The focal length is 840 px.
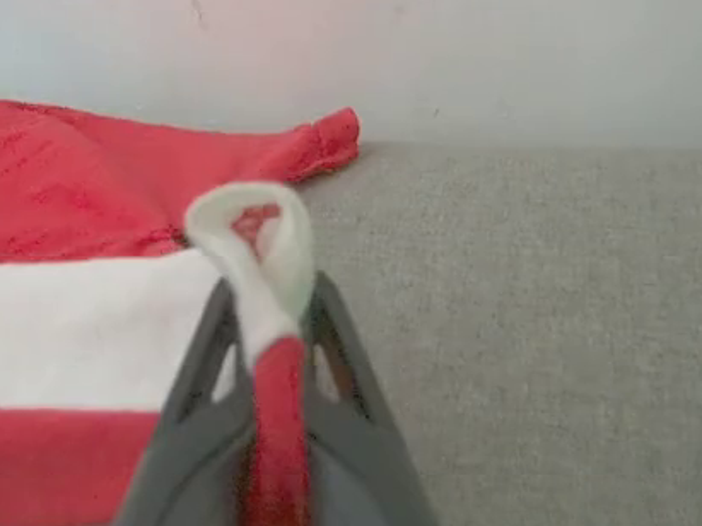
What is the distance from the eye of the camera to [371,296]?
265 millimetres

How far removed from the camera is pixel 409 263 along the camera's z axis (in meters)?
0.28

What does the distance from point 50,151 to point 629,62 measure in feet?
0.88

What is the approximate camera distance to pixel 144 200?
0.30m

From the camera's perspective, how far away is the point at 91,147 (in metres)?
0.32

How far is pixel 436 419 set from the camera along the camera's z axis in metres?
0.23

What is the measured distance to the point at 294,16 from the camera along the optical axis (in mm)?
424

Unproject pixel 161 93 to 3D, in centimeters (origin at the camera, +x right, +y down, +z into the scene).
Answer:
(-11.1, -10.0, 48.1)

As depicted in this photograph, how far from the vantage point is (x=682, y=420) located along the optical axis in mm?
225

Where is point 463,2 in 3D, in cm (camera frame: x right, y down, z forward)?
(5.4, -12.5, 39.8)

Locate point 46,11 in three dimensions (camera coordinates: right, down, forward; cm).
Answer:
(-17.2, -14.2, 45.4)

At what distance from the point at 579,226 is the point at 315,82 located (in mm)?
212

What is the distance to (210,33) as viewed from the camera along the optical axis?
0.44m

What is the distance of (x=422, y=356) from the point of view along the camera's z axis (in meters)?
0.25

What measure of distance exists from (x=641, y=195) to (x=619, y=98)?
145 millimetres
